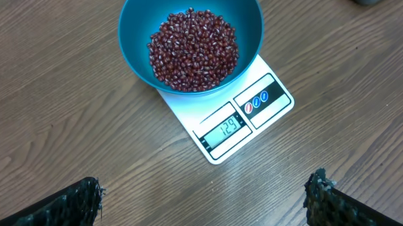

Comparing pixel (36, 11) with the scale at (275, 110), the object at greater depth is pixel (36, 11).
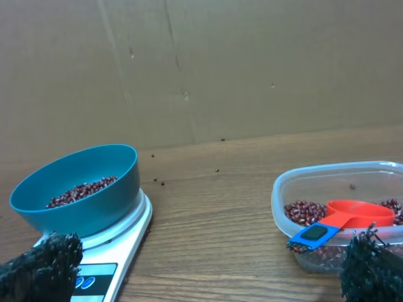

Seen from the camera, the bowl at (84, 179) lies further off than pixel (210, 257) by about 13 cm.
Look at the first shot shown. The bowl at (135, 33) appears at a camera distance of 28 cm.
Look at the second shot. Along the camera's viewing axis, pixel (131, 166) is 36 cm out.
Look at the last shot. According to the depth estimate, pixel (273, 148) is 55 cm from the camera.
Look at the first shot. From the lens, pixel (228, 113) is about 31 cm away.
